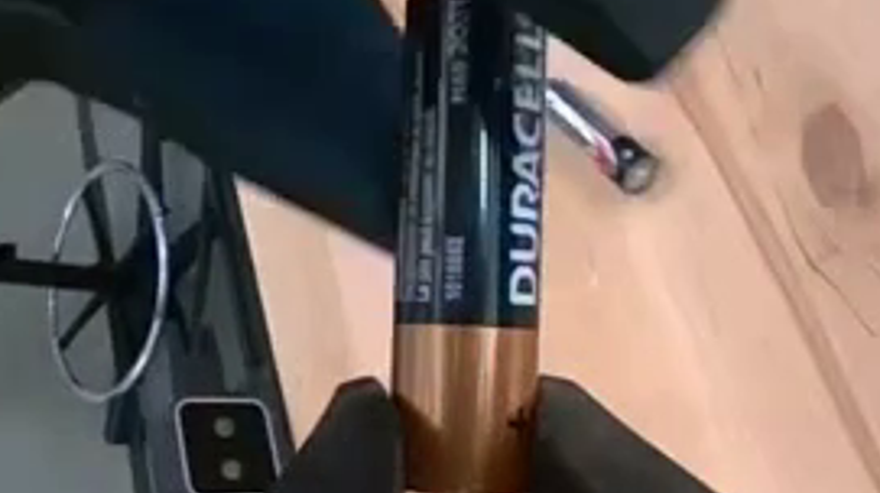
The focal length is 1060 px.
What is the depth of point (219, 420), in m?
0.431
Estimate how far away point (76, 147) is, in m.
2.531
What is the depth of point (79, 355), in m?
2.212
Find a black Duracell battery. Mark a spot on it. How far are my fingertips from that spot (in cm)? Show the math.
Where the fingertips would meet: pixel (462, 425), depth ≈ 10.9 cm
Black Duracell battery: pixel (472, 241), depth ≈ 9.7 cm
Ahead = object depth - fingertip depth = 9.7 - 10.9 = -1.2 cm
Right of the fingertips ≈ 0.0 cm
Down from the fingertips ≈ -1.9 cm
Total distance = √(ahead² + right² + down²) = √((-1.2)² + 0.0² + (-1.9)²) = 2.2 cm
